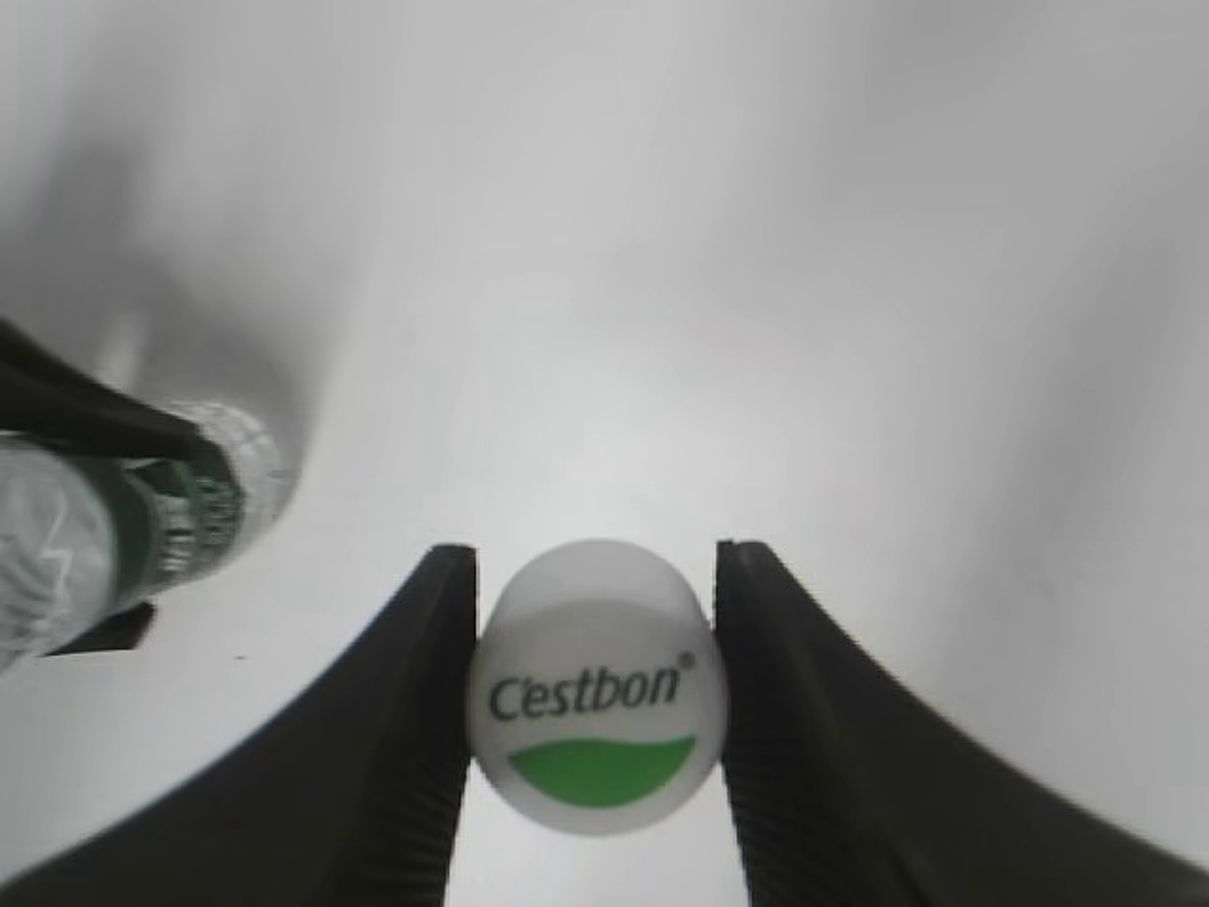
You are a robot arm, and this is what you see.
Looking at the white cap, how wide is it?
Approximately 2.9 centimeters
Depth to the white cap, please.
Approximately 10.2 centimeters
